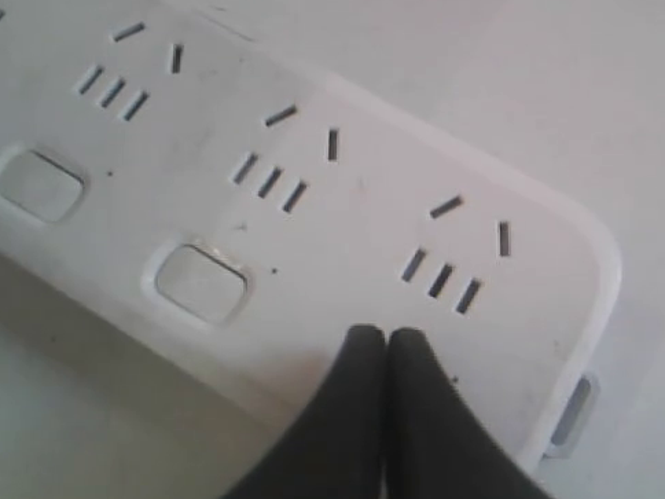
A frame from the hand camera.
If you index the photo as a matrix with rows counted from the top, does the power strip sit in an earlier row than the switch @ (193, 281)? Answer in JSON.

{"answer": "yes"}

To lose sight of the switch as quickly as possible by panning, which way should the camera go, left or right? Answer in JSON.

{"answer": "right"}

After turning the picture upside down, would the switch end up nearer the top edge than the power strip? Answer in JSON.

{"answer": "yes"}

